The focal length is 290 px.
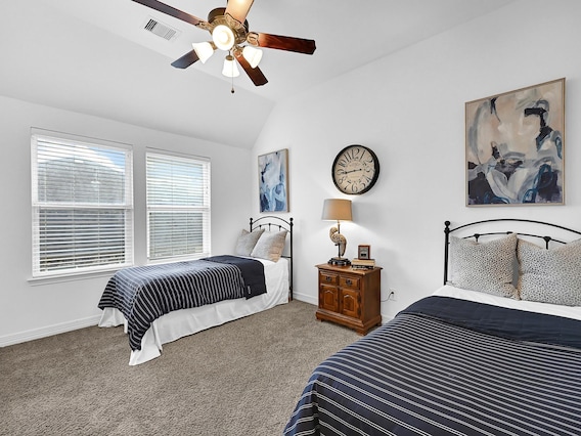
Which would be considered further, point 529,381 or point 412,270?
point 412,270

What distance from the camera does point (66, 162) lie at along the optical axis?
3.51m

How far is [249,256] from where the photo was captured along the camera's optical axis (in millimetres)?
4434

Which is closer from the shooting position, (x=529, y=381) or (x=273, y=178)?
(x=529, y=381)

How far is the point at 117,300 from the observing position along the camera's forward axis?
10.8 ft

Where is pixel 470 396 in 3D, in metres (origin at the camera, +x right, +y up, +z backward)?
(0.63, -0.63, -1.00)

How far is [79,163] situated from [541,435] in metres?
4.45

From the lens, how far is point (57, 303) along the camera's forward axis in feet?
11.2

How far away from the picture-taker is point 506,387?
3.43 ft

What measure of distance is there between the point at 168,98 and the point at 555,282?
439 centimetres

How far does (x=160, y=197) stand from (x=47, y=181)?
1.24 m

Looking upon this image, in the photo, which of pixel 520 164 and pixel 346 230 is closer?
pixel 520 164

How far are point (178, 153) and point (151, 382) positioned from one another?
315 cm

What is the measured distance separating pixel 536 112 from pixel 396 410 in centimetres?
259

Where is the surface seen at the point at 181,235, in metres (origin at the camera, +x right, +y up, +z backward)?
(-1.65, -0.27, -4.54)

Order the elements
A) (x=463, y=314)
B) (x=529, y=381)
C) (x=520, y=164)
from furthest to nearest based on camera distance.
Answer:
1. (x=520, y=164)
2. (x=463, y=314)
3. (x=529, y=381)

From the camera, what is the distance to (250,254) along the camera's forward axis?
447 cm

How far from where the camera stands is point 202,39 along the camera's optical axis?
3.02 meters

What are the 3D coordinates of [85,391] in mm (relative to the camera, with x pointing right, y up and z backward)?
(-1501, -1274, -2215)

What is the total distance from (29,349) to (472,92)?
193 inches

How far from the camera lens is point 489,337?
4.93 ft

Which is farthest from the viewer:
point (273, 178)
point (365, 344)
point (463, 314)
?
point (273, 178)

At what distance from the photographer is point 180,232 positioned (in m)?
4.53
